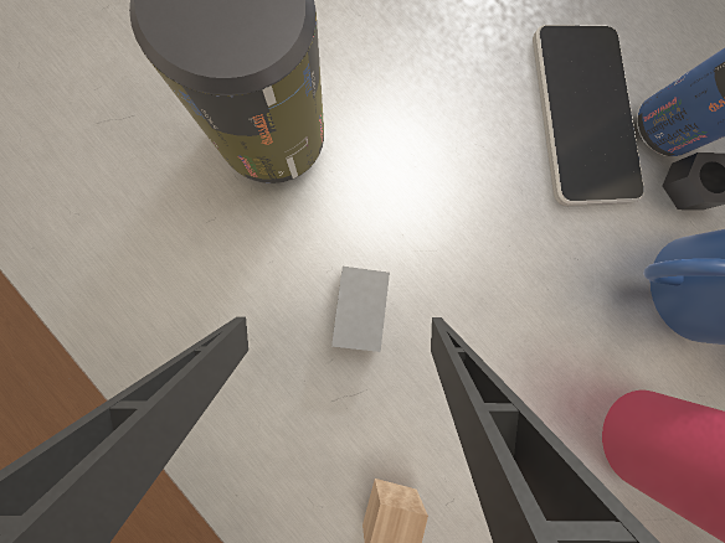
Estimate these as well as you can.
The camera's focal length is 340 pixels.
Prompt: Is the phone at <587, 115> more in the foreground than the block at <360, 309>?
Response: no

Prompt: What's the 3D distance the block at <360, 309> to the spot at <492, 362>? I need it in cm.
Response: 10.4 centimeters

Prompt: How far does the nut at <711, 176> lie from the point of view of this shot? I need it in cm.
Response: 25.8 centimeters

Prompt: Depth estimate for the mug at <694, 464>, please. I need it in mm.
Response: 181 millimeters

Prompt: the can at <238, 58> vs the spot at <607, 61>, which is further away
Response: the spot at <607, 61>

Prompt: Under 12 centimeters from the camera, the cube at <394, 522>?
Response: no

